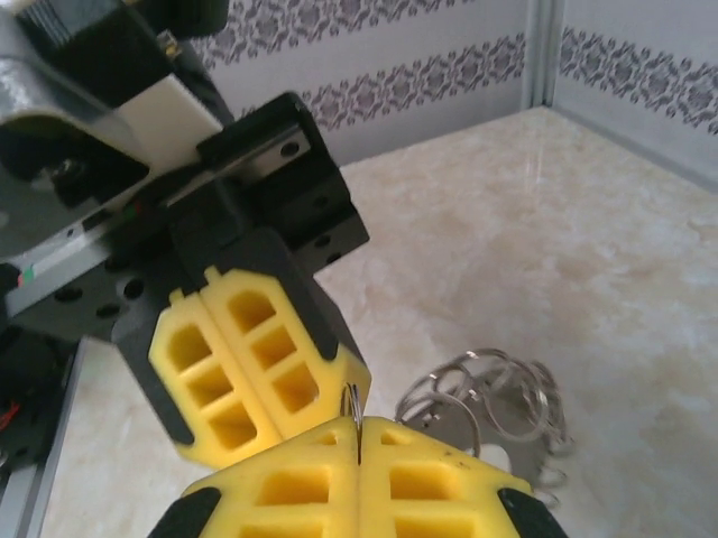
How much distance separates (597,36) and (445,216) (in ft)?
1.212

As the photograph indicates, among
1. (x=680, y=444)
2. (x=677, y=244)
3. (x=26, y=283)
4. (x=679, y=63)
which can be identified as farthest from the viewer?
(x=679, y=63)

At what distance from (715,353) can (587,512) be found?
0.572 feet

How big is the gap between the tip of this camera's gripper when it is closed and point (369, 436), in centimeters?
1.5

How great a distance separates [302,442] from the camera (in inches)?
3.07

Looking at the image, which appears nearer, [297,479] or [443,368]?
[297,479]

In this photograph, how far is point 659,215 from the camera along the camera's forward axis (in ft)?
1.556

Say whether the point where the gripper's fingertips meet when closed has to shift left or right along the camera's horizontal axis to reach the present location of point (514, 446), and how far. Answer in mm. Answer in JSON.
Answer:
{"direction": "right", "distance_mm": 111}

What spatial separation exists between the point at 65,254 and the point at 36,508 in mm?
337

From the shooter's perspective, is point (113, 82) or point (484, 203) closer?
point (113, 82)

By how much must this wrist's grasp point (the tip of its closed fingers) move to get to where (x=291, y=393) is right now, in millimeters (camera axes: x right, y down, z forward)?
(-18, -4, 22)

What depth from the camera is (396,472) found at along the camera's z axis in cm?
7.0

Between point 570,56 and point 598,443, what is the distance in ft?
2.032

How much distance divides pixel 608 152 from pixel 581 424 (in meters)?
0.416

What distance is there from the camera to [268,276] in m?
0.114

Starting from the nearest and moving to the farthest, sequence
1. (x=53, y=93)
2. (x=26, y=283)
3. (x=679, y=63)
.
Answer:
(x=53, y=93)
(x=26, y=283)
(x=679, y=63)

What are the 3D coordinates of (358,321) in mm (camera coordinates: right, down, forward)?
(-1, 47, 435)

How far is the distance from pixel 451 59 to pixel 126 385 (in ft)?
2.120

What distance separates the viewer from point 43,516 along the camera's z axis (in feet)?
1.107

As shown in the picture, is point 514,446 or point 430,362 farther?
point 430,362

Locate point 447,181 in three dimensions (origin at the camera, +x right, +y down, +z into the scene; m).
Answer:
(0.119, -0.126, 0.600)

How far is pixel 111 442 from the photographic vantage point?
1.236ft

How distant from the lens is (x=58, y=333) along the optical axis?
130 mm

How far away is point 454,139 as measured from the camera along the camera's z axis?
0.687m

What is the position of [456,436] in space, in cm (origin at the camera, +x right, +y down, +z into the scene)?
(7.2, 12.2, 32.9)

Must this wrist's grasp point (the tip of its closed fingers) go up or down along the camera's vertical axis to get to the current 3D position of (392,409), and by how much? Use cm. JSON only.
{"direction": "down", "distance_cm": 7.4}

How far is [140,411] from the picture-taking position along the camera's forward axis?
0.396 metres
